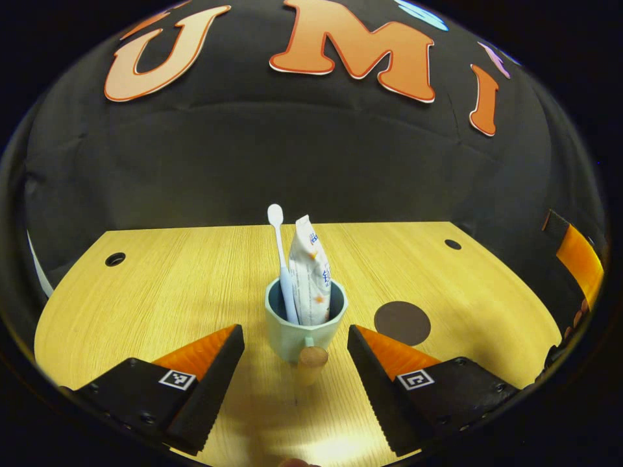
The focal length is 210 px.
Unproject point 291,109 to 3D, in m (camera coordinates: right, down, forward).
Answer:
(-0.034, -0.279, 0.343)

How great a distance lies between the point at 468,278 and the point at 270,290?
0.435 metres

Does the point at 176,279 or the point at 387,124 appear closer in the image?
the point at 176,279

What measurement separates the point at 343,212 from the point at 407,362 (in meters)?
0.473

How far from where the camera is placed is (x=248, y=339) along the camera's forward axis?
221mm

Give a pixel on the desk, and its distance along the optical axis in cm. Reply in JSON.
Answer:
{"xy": [174, 292], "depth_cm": 26.9}

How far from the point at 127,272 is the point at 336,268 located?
16.43 inches

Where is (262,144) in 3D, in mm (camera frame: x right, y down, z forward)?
(-97, -208, 381)

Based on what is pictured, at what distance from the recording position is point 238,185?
1.407 feet

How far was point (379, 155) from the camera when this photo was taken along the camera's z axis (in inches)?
17.67

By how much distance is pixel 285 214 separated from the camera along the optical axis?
0.503 meters

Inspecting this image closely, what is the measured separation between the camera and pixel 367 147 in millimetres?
429

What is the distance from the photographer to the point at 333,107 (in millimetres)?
354

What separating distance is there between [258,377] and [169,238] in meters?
0.407

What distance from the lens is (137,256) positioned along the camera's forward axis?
1.086 ft

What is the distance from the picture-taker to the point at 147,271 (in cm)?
29.9

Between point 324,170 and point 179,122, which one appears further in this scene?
point 324,170

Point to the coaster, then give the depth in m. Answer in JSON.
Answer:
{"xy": [402, 322], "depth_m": 0.265}

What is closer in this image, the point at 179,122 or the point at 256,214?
the point at 179,122
